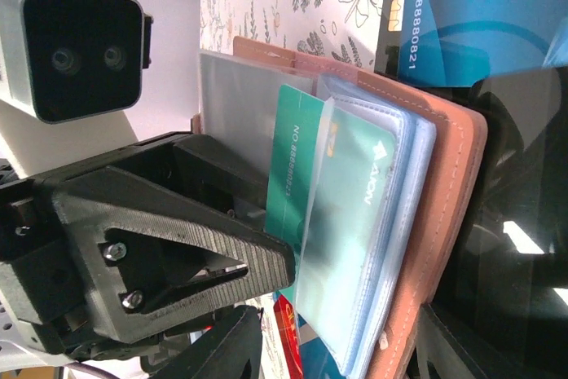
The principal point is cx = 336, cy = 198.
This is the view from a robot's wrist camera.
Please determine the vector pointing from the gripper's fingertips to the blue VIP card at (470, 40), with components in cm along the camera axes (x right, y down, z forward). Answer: (2.8, -7.0, -1.7)
